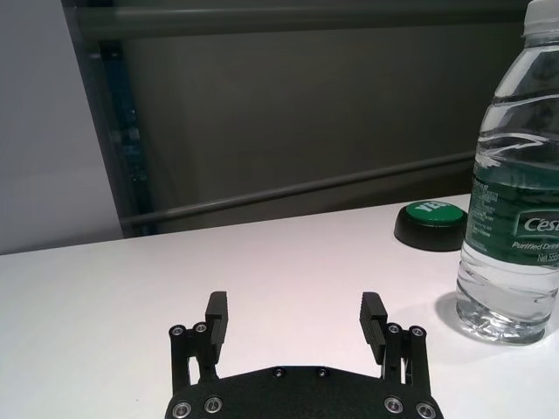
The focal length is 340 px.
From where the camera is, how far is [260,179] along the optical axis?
2.929ft

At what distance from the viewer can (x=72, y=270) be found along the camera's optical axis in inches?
16.59

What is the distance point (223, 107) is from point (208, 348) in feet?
2.41

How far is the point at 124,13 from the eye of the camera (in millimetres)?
686

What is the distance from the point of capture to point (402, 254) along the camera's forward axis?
0.39 m

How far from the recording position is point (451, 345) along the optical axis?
0.26 m

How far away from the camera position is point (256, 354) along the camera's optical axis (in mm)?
270

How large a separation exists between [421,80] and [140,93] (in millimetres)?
724

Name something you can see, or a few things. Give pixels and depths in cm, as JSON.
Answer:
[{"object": "paler panel", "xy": [44, 131], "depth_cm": 47.2}]

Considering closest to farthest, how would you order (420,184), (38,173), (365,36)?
(38,173) → (365,36) → (420,184)

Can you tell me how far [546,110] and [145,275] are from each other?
38.7 cm

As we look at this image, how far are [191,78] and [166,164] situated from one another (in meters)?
0.21

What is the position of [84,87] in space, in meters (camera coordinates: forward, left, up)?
(0.476, 0.268, 0.176)

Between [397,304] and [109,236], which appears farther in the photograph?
[109,236]

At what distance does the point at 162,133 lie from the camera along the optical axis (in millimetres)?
790

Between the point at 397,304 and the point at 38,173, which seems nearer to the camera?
the point at 397,304

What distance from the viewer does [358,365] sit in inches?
9.93

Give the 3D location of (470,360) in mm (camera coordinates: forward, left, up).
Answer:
(247, -142, -107)
